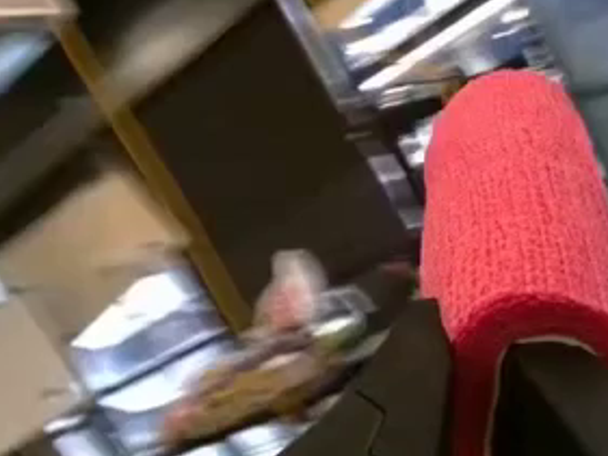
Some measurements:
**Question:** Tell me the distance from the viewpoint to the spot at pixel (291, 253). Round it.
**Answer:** 3.8 metres.

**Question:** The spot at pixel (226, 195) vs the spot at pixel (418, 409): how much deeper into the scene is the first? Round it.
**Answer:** 3.9 metres.

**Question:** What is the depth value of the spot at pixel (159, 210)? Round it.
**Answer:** 4.2 metres.

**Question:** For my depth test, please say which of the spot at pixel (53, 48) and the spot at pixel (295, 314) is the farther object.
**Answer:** The spot at pixel (53, 48).

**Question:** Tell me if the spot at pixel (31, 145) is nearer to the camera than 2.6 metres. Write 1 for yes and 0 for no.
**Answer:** 0

